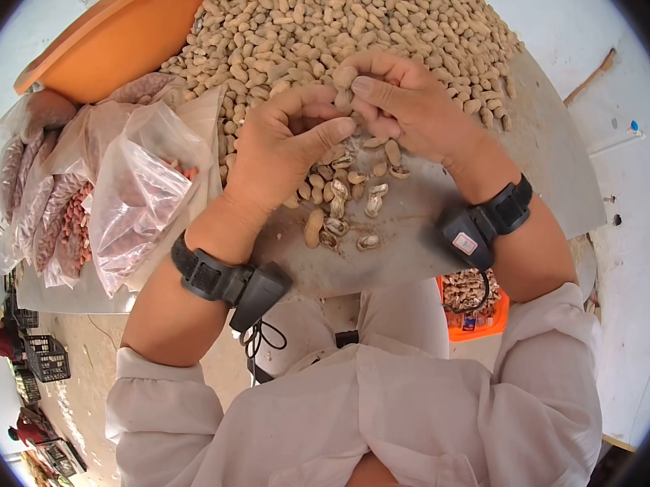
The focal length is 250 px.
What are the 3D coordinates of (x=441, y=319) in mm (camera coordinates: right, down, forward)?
(260, 168, 494)

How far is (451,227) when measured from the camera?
0.200m

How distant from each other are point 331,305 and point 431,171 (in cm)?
82.8

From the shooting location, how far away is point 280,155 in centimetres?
17.0

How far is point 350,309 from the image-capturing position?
40.49 inches

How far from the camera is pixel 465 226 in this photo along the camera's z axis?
0.198 meters

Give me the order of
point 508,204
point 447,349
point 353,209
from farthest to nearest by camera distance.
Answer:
point 447,349 → point 353,209 → point 508,204

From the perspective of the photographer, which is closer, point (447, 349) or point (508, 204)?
point (508, 204)

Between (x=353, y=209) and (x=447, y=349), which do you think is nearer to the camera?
(x=353, y=209)

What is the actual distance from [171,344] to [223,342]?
873 millimetres

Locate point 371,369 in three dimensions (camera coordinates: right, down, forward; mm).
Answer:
(51, 136, 240)

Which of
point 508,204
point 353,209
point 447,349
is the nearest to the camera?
point 508,204

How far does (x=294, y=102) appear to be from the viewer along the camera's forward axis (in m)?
0.171

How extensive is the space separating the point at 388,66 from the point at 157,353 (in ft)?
1.065

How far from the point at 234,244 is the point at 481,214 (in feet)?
0.708

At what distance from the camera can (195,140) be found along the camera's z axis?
242 mm

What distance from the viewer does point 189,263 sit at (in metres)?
0.177

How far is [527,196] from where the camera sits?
0.532 feet

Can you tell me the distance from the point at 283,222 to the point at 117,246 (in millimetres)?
208

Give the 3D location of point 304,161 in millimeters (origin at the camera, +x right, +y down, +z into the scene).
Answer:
(-15, -61, 177)

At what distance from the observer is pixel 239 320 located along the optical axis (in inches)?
8.22

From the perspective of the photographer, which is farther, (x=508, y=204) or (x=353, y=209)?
(x=353, y=209)

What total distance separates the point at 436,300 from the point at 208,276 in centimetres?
47.3
